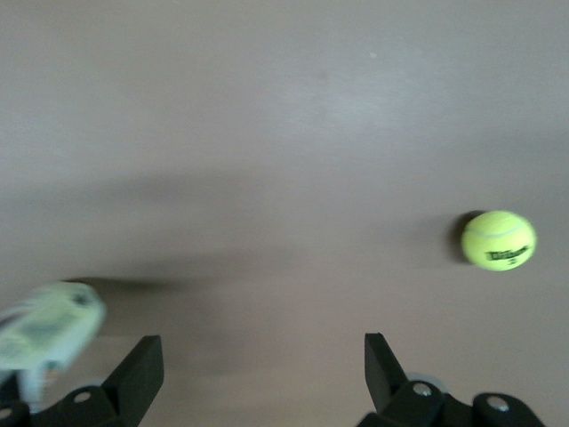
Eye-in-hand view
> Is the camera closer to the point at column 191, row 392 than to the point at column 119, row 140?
No.
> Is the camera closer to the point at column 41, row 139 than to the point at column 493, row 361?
Yes.
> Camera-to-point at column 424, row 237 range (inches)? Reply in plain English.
Maybe 16.2 inches.
